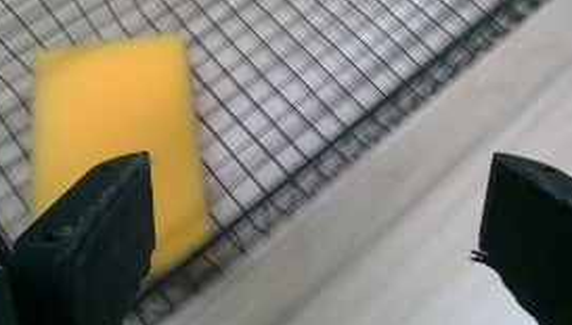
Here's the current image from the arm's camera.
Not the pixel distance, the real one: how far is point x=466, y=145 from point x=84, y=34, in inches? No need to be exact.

8

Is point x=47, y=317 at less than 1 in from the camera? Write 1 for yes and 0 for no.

0

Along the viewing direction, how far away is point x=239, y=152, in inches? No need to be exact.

9

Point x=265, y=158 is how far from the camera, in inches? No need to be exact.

9

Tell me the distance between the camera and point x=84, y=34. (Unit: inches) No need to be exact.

10

